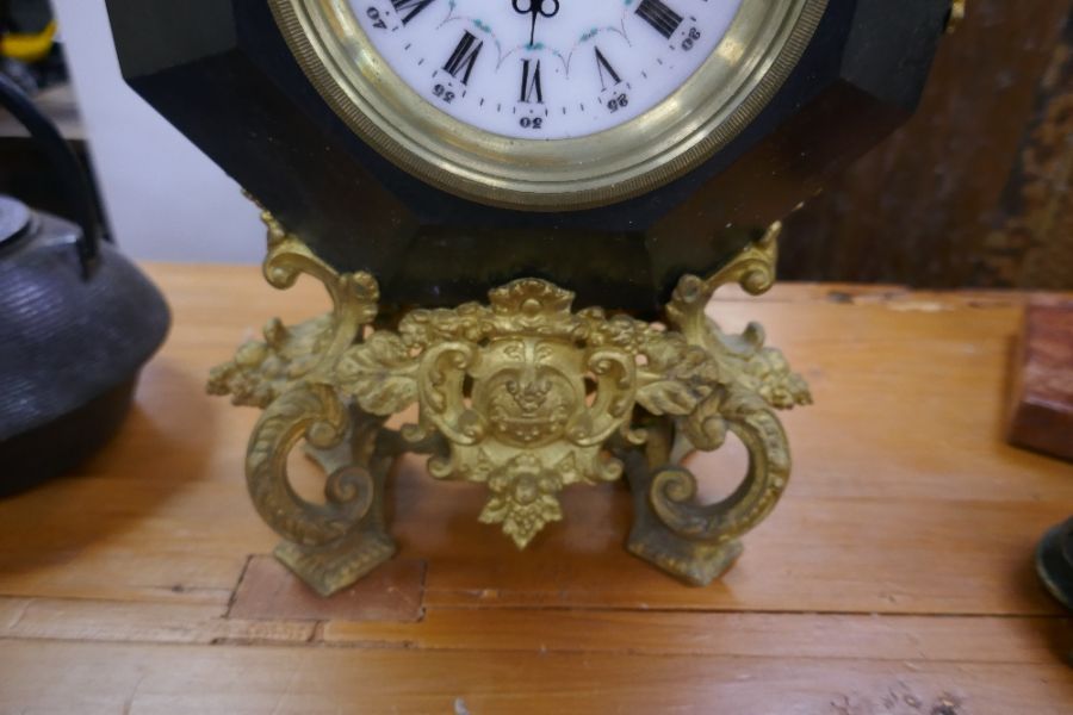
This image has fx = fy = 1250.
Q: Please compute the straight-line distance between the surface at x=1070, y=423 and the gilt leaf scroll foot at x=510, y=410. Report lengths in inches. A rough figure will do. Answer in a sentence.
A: The distance from the surface at x=1070, y=423 to the gilt leaf scroll foot at x=510, y=410 is 8 inches.
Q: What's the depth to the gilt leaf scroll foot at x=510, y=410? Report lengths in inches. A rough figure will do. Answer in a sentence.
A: The distance from the camera to the gilt leaf scroll foot at x=510, y=410 is 14 inches.
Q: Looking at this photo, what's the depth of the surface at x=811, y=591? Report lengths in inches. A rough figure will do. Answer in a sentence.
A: Along the camera's viewing axis, the surface at x=811, y=591 is 15 inches out.
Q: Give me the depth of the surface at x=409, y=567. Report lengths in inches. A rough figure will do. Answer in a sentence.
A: The distance between the lens and the surface at x=409, y=567 is 15 inches.
